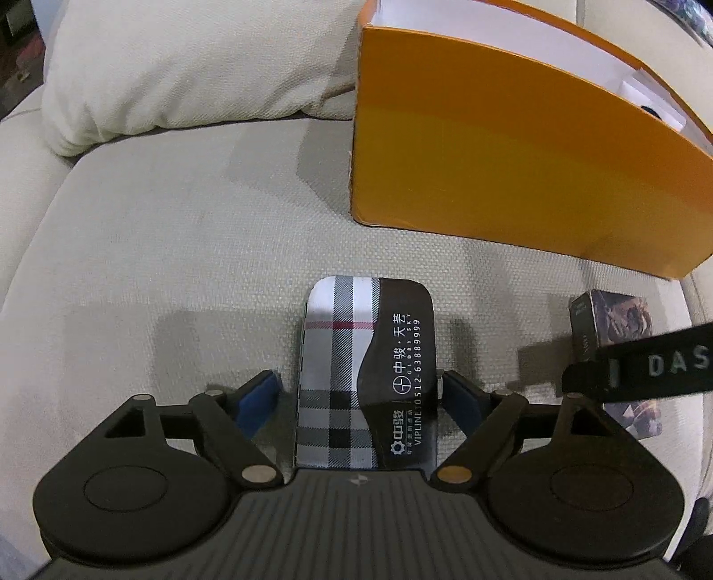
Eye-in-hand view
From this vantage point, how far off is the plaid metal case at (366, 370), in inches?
5.1
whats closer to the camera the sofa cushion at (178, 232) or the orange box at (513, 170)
orange box
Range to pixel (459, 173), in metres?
0.143
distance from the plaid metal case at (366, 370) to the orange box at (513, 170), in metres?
0.112
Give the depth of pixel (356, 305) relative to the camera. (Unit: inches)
5.5
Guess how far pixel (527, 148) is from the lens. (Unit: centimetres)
12.2
